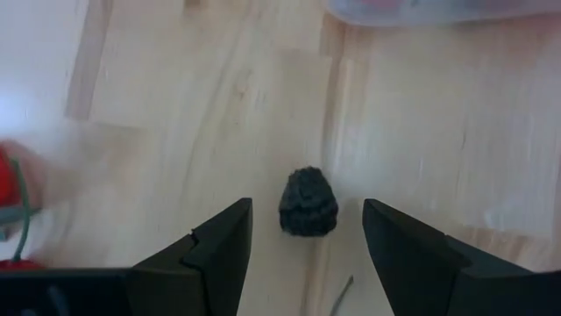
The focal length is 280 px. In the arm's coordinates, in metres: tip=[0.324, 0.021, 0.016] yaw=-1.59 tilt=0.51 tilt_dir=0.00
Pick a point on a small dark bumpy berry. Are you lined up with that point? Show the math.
Small dark bumpy berry: pixel (308, 202)
Where the gripper would land: (308, 210)
Gap right in the image ≈ 0.000 m
Gap up in the image ≈ 0.004 m
Image right, in the arm's axes = (cos(yaw), sin(yaw)) = (cos(-1.59), sin(-1.59)) = (-0.019, -1.000)
Image up, in the arm's axes = (-sin(yaw), cos(yaw)) = (1.000, -0.019)
Move = gap right · image right + gap up · image up = 0.000 · (-0.019, -1.000) + 0.004 · (1.000, -0.019) = (0.004, 0.000) m
Target = tip + move = (0.324, 0.021) + (0.004, 0.000) = (0.328, 0.021) m
Distance to move = √(0.004² + 0.000²) = 0.004 m
Lined up (within 0.02 m)? 0.004 < 0.02, so yes
